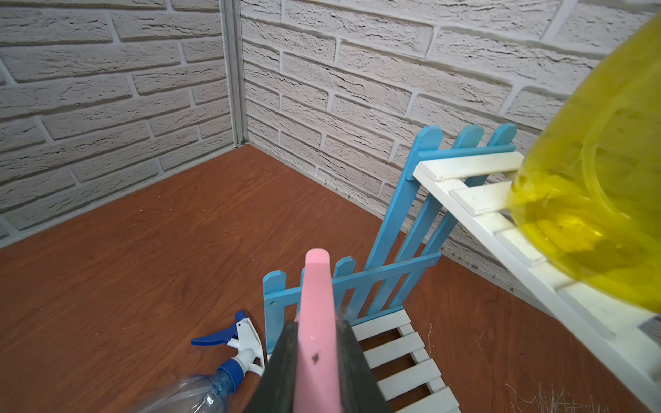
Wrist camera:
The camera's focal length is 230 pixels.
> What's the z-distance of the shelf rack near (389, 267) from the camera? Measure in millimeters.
It's 260 mm away.
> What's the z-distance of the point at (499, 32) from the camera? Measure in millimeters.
It's 327 mm away.
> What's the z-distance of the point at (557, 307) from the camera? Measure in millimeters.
It's 99 mm away.
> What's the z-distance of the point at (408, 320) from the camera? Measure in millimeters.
It's 355 mm away.
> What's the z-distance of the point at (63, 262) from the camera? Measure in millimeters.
It's 378 mm away.
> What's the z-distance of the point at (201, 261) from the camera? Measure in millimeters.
It's 410 mm away.
